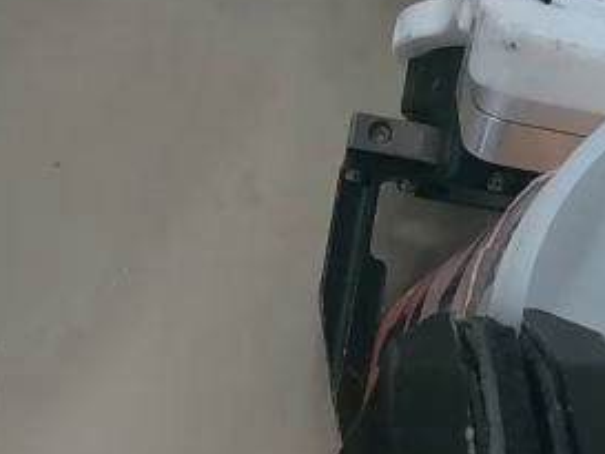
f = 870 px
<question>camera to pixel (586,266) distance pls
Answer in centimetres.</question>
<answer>10.9 cm.</answer>
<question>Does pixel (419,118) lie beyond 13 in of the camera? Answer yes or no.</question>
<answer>No.</answer>
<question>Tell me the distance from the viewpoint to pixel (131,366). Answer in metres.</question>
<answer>0.242 m.</answer>
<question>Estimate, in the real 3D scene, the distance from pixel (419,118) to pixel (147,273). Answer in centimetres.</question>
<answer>8.9 cm.</answer>
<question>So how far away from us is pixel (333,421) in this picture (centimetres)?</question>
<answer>24.2 cm.</answer>
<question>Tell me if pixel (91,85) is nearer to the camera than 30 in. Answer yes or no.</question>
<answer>Yes.</answer>
